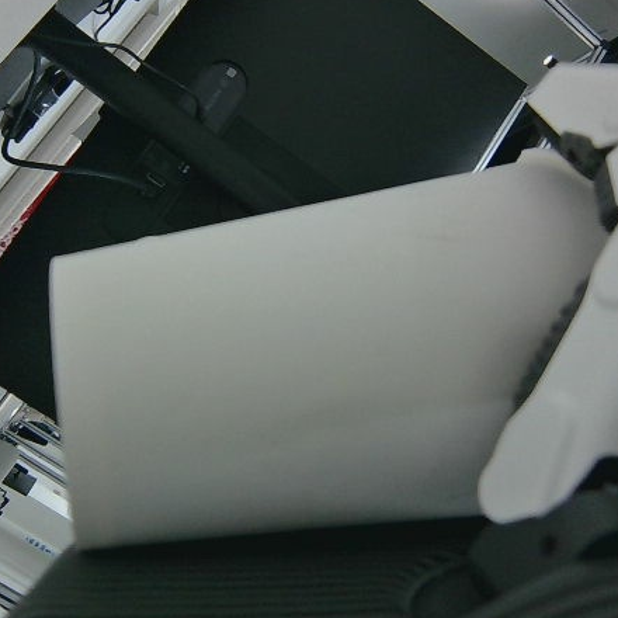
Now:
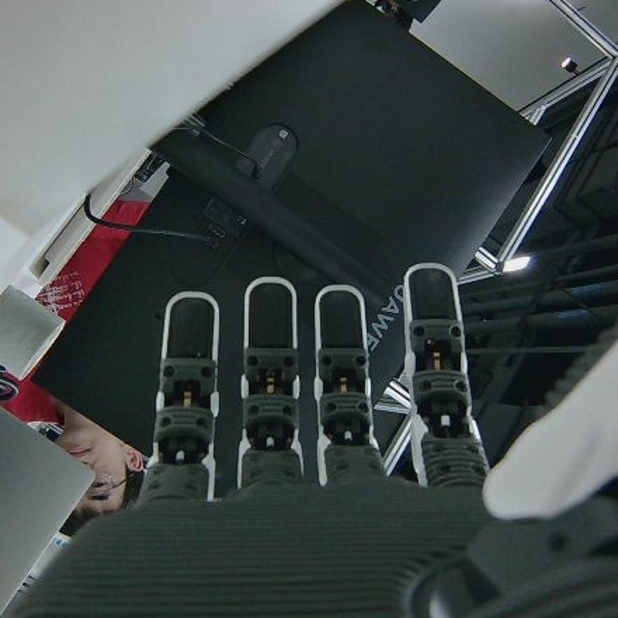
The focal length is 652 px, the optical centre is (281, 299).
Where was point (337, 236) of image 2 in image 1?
[292, 189]
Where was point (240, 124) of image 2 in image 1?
[184, 60]
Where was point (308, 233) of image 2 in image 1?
[254, 177]
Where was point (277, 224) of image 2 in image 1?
[218, 164]
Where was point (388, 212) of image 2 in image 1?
[349, 163]
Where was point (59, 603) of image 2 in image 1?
on the gripper
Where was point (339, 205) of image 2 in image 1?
[294, 154]
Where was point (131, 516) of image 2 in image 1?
on the gripper
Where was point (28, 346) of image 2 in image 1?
out of view
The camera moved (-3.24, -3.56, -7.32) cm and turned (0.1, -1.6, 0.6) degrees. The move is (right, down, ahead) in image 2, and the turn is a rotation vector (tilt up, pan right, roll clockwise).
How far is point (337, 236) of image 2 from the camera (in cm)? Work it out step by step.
In image 1: (292, 189)
Lens distortion: small
Corrected for the turn = (292, 189) rotated by (-0.1, 1.6, -0.6) degrees = (309, 190)
Shift in y = 190 - 236 = -46 px
Pixels from centre = 190 - 299 = -109 px
Depth = (focal length * move down - pixels from centre * move ahead) / shift = (652 * (-3.56) - (-109) * (-7.32)) / (-46) = (-2321.12 - 797.88) / (-46) = -3119 / (-46) = 67.8 cm
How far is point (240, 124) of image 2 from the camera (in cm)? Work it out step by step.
In image 1: (184, 60)
Lens distortion: small
Corrected for the turn = (184, 60) rotated by (-0.1, 1.6, -0.6) degrees = (200, 63)
Shift in y = 63 - 124 = -61 px
Pixels from centre = 63 - 299 = -236 px
Depth = (focal length * move down - pixels from centre * move ahead) / shift = (652 * (-3.56) - (-236) * (-7.32)) / (-61) = (-2321.12 - 1727.52) / (-61) = -4048.64 / (-61) = 66.4 cm
